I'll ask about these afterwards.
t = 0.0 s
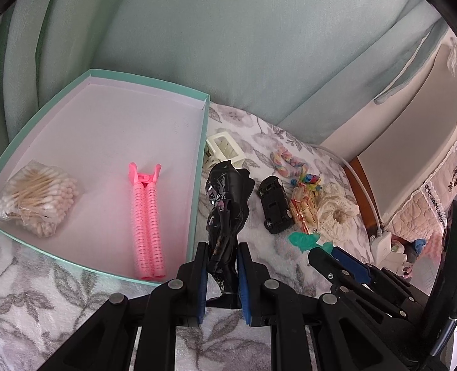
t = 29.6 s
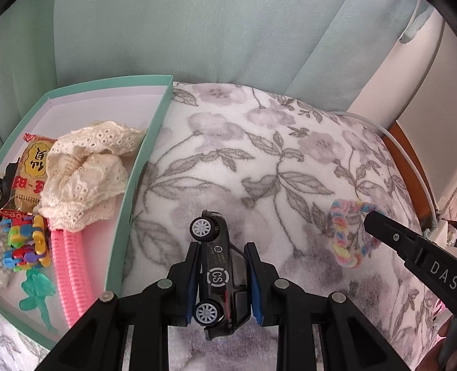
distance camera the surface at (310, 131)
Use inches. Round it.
10 in
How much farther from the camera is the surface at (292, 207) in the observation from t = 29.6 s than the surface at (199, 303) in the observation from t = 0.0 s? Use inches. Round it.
4 in
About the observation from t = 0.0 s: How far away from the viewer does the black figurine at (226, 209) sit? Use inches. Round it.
5 in
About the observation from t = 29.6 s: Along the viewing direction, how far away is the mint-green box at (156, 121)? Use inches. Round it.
7 in
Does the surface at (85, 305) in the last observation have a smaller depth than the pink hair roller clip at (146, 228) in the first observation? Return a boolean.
true
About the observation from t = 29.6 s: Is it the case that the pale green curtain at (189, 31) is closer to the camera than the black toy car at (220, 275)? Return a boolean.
false
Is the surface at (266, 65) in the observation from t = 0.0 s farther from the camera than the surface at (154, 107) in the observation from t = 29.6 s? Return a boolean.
true
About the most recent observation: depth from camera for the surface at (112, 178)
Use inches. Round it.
4 in
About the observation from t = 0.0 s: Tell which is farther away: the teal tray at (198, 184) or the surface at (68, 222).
the teal tray at (198, 184)
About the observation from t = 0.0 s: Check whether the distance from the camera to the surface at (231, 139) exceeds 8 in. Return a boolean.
true
